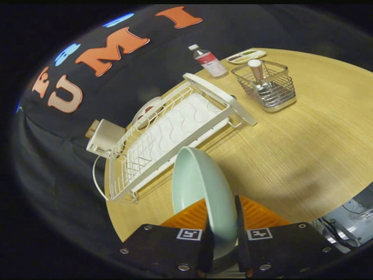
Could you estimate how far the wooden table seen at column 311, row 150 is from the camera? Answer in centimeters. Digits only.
15.3
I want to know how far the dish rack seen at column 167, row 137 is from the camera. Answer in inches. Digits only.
16.8
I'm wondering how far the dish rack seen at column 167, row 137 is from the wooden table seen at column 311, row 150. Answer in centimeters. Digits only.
35.9
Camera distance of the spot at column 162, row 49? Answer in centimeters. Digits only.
59.1
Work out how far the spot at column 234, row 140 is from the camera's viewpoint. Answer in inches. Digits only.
10.3
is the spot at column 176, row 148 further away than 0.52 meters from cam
No.
